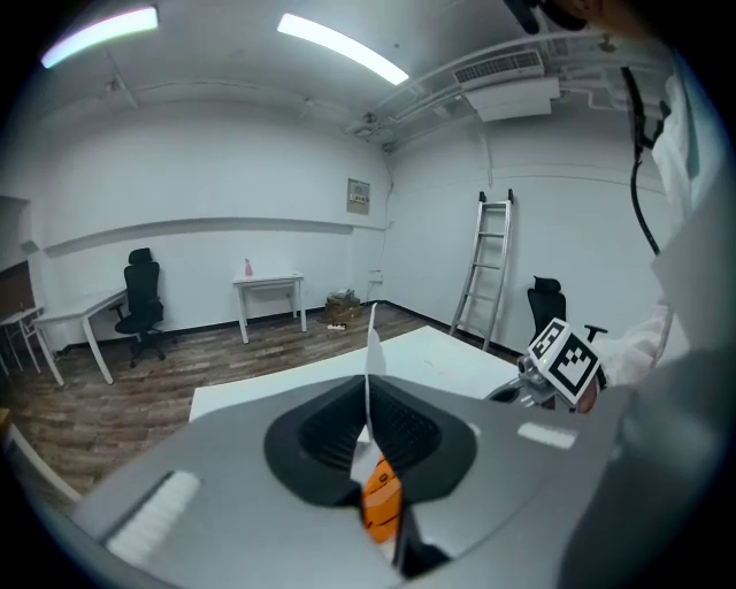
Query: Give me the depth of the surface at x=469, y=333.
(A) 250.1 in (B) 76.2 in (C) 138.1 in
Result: B
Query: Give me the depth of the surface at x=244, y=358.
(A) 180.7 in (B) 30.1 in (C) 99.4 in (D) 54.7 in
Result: D
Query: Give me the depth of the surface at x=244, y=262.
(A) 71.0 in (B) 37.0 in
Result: A
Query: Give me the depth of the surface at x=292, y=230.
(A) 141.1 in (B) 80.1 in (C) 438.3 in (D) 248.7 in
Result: B
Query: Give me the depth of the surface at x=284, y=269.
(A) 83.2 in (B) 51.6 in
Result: A
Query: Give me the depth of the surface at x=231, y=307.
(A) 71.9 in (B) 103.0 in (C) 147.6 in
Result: A
